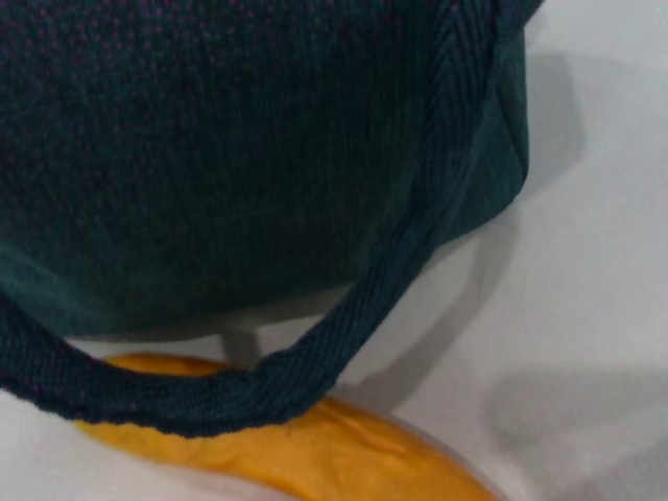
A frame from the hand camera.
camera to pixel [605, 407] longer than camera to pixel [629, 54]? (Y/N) N
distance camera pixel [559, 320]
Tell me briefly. Roughly 0.239m from the viewpoint.
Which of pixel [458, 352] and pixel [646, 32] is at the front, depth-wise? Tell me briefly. The closer one is pixel [458, 352].
